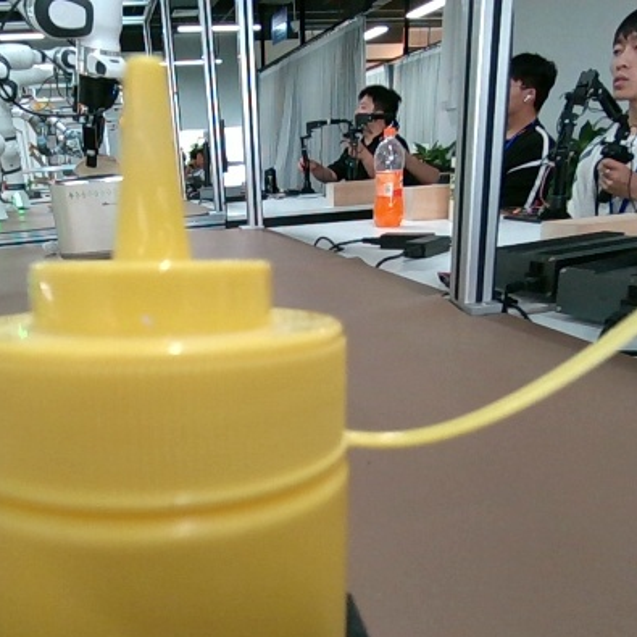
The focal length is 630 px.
**Question:** What 3D move, in the hand's own frame, puts the fingertips on the yellow squeeze bottle? Answer in inches. Tell me briefly.
**Answer:** Travel 0.0 in to the left, 2.3 in up and 3.0 in back.

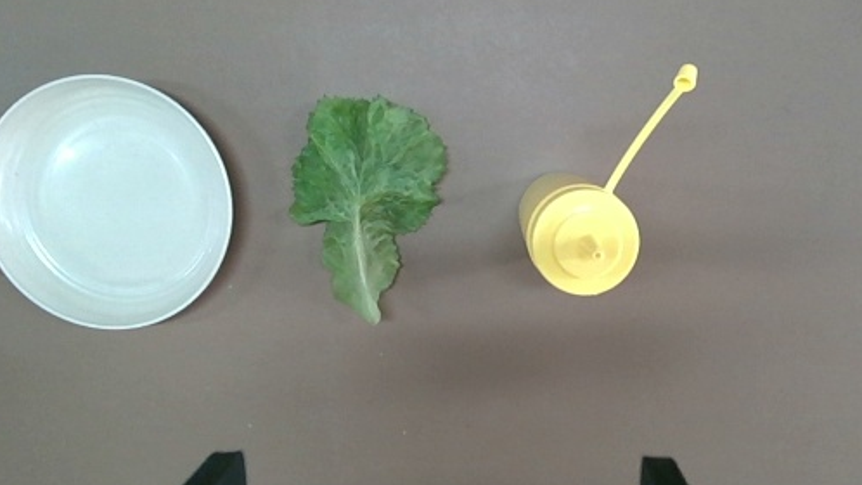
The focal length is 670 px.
**Question:** What 3D move, in the hand's own frame, puts the fingertips on the yellow squeeze bottle? Answer in inches. Tell me briefly.
**Answer:** Travel 2.4 in to the right, 1.4 in up and 8.3 in forward.

